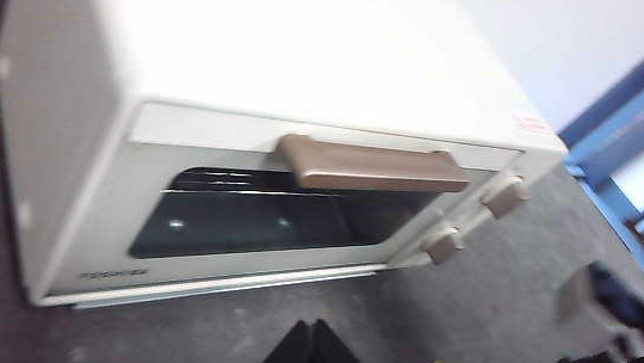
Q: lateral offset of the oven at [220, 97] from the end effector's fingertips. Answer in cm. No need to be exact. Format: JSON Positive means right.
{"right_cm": -4}
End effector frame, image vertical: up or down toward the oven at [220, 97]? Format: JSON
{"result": "up"}
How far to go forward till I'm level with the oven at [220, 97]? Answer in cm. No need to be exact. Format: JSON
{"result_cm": 13}
